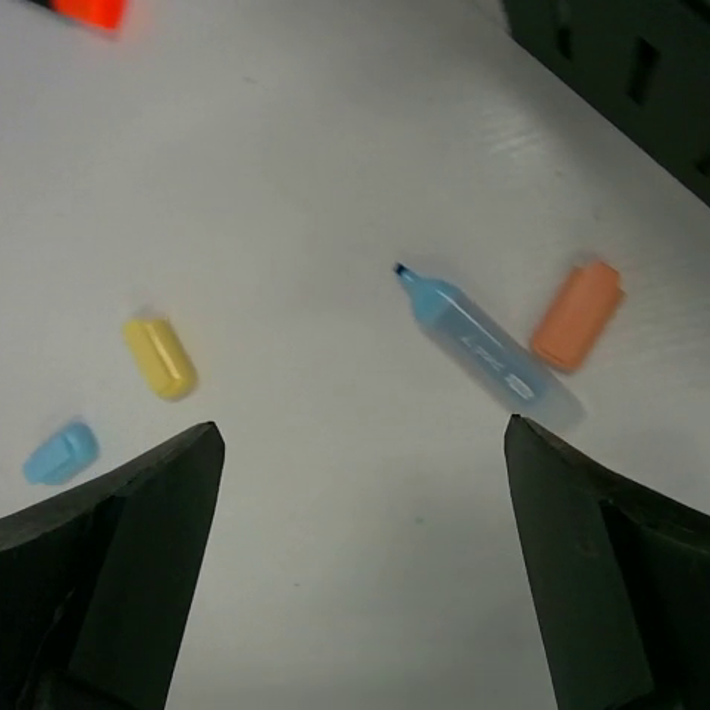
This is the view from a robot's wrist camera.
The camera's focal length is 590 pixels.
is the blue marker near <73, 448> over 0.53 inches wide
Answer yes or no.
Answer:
yes
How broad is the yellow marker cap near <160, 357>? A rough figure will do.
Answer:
around 1 inch
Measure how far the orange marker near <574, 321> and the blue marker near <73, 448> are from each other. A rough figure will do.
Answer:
around 11 inches
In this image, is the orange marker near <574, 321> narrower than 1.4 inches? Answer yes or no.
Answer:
yes
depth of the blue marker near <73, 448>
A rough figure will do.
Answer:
around 13 inches
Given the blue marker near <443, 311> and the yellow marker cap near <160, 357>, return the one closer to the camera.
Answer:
the blue marker
